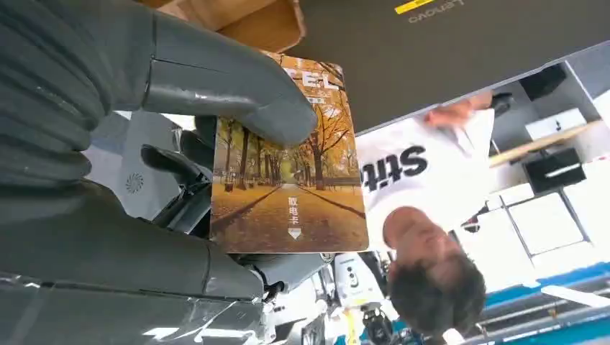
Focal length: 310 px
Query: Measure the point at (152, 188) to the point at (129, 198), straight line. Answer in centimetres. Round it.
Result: 12 cm.
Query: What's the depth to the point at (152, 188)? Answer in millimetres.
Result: 1451 mm.
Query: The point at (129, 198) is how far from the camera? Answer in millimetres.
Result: 1444 mm.
